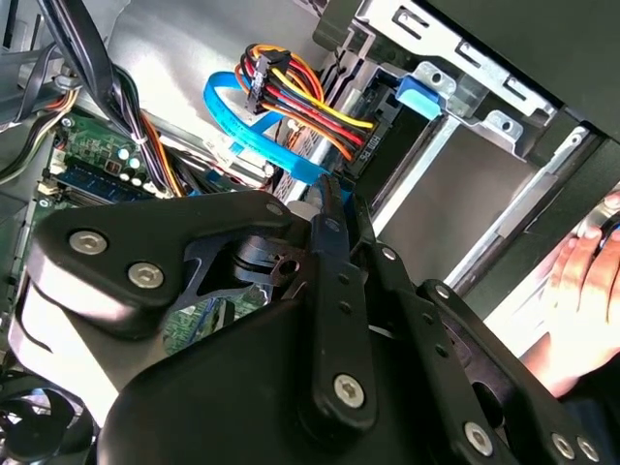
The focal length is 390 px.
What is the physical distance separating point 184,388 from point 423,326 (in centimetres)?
5.6

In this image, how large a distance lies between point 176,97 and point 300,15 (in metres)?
0.11

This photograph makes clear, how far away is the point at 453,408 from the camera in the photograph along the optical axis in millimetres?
70

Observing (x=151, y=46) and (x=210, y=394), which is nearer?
(x=210, y=394)

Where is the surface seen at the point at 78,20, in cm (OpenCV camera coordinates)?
(-9.3, -8.4, 15.3)

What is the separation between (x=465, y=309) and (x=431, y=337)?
0.03 metres

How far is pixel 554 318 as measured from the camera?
0.39 meters

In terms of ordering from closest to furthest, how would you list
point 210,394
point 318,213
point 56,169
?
point 210,394 < point 318,213 < point 56,169

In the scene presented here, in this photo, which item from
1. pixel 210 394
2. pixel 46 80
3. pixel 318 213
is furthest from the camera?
pixel 46 80

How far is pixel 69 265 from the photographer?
6.7cm

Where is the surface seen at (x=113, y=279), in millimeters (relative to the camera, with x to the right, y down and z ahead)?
(-35, 9, 69)

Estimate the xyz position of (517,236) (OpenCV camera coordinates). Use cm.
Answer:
(8.7, 0.3, 15.8)

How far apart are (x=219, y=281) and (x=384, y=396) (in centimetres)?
5.8

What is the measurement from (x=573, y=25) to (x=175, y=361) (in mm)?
148

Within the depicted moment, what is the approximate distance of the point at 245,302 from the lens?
356 mm

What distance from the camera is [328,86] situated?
0.717 ft

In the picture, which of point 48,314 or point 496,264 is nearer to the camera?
point 48,314

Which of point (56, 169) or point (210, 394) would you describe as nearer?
point (210, 394)

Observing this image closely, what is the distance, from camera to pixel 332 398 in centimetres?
6.2

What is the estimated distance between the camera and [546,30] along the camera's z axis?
12.0cm

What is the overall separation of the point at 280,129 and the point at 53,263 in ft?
0.72

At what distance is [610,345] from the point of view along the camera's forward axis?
370 millimetres

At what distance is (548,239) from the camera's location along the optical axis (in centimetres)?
15.8
